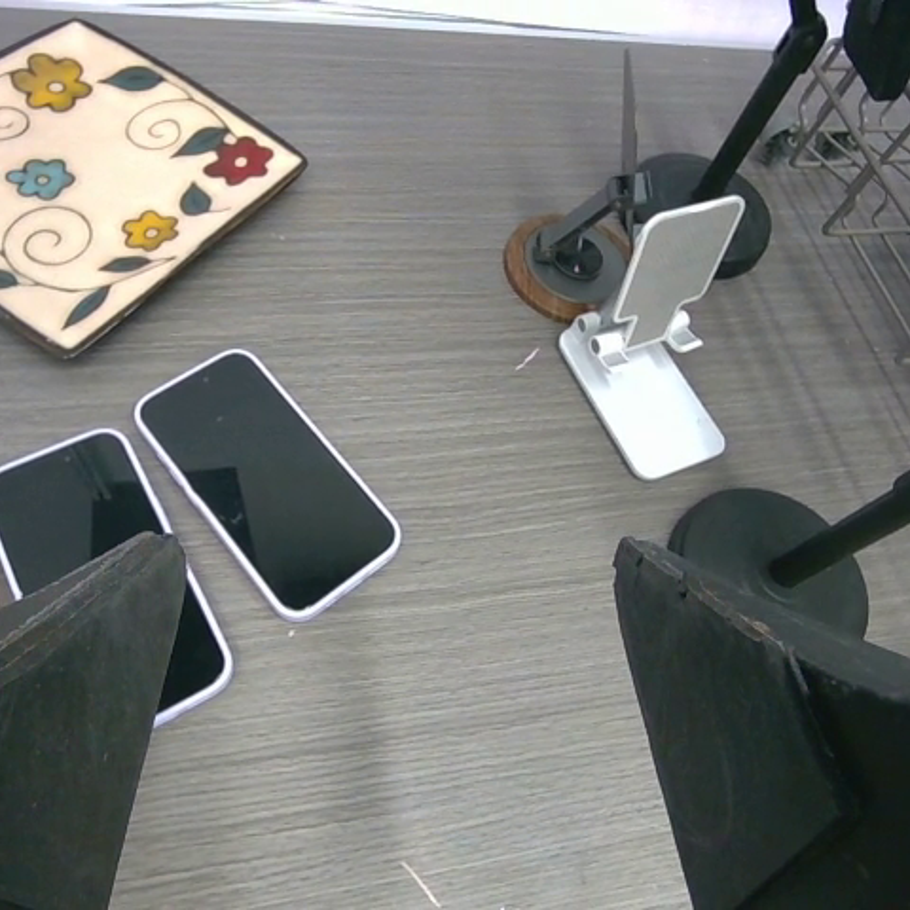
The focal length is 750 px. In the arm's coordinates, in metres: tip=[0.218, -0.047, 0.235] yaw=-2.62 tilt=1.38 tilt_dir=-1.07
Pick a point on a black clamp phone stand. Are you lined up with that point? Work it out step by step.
Black clamp phone stand: at (757, 539)
Where the gripper would land if lowered straight down: (336, 730)
Error right in the image ≈ 0.225 m
Error up in the image ≈ 0.100 m
Image right, in the arm's axes = (cos(yaw), sin(yaw)) = (cos(-2.62), sin(-2.62)) = (-0.867, -0.498)
Image up, in the arm's axes = (-sin(yaw), cos(yaw)) = (0.498, -0.867)
Move = error right · image right + error up · image up = 0.225 · (-0.867, -0.498) + 0.100 · (0.498, -0.867) = (-0.145, -0.199) m
New position = tip + move = (0.218, -0.047) + (-0.145, -0.199) = (0.073, -0.246) m
Distance to move = √((-0.145)² + (-0.199)²) = 0.246 m
Lined up (within 0.02 m)? 0.246 ≥ 0.02, so no
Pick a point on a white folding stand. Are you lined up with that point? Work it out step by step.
White folding stand: at (613, 349)
Where the gripper would land if lowered straight down: (336, 730)
Error right in the image ≈ 0.147 m
Error up in the image ≈ 0.204 m
Image right, in the arm's axes = (cos(yaw), sin(yaw)) = (cos(-2.62), sin(-2.62)) = (-0.867, -0.498)
Image up, in the arm's axes = (-sin(yaw), cos(yaw)) = (0.498, -0.867)
Move = error right · image right + error up · image up = 0.147 · (-0.867, -0.498) + 0.204 · (0.498, -0.867) = (-0.026, -0.250) m
New position = tip + move = (0.218, -0.047) + (-0.026, -0.250) = (0.192, -0.297) m
Distance to move = √((-0.026)² + (-0.250)²) = 0.251 m
Lined up (within 0.02 m)? 0.251 ≥ 0.02, so no
